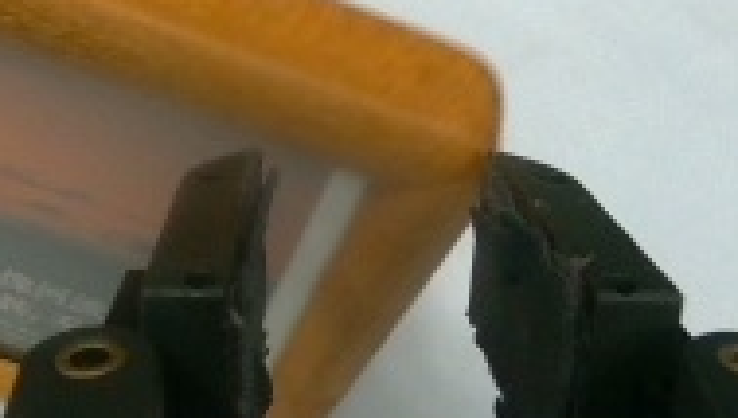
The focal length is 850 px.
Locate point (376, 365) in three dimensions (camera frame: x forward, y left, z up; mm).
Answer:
(223, -1, -40)

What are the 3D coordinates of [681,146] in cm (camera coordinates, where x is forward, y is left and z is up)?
(28.9, -10.2, 2.1)

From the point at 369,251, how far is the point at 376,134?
0.026 metres

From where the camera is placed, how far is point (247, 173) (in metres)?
0.095

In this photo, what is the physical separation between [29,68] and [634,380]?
0.082 metres

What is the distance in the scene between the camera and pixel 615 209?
0.882 ft

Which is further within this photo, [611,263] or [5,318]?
[5,318]

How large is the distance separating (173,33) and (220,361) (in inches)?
1.48

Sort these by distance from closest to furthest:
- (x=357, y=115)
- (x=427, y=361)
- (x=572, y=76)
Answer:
(x=357, y=115) < (x=427, y=361) < (x=572, y=76)

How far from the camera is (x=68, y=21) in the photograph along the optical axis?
0.101 meters

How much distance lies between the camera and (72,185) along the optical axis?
12.8 cm

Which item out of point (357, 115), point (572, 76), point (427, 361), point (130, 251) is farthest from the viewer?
point (572, 76)

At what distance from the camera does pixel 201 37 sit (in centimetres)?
9.1

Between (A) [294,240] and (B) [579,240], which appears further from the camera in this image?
(A) [294,240]

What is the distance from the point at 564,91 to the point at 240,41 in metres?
0.211

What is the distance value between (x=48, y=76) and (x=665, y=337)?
79 mm

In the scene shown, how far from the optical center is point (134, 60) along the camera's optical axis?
0.310 feet

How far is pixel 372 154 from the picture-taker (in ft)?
0.320

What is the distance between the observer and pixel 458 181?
101 millimetres

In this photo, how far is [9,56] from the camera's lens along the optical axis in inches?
4.41

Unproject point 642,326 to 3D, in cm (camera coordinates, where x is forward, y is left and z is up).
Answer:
(7.6, -2.3, -1.0)

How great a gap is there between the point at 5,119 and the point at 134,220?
0.027 meters

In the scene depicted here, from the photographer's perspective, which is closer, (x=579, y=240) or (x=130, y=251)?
(x=579, y=240)
